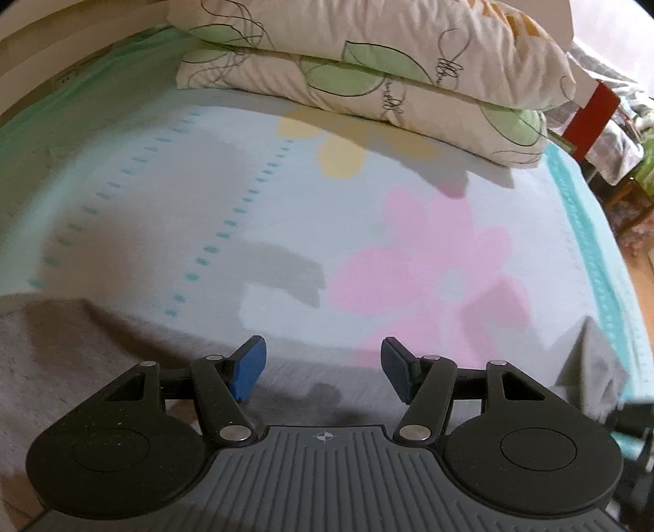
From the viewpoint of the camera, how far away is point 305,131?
38.3cm

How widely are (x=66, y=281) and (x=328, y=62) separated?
1.410ft

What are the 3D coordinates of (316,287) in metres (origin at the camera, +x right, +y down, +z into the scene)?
(-0.007, 0.009, 0.261)

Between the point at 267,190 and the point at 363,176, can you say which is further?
the point at 363,176

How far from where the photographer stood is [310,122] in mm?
399

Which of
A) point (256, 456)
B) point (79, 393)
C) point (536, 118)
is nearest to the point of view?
point (256, 456)

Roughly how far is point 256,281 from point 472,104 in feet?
1.30

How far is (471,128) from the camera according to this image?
39.3 centimetres

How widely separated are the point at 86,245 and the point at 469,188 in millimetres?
483

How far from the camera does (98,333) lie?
0.18 m

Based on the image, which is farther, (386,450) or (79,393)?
(79,393)

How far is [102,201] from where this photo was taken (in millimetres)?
258

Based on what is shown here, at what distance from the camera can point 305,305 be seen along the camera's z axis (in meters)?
0.25

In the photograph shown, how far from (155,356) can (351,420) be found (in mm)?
150

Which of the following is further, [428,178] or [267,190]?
[428,178]

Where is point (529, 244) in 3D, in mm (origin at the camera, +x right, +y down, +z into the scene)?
(295, -47, 368)

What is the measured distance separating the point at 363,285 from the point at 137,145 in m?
0.33

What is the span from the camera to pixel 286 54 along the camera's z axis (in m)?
0.37

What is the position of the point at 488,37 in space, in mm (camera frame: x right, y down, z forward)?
(220, -322, 271)

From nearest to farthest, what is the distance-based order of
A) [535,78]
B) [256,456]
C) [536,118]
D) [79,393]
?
1. [256,456]
2. [79,393]
3. [535,78]
4. [536,118]

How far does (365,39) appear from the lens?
1.029 ft

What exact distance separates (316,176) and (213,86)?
0.28 meters

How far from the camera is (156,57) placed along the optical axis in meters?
0.47
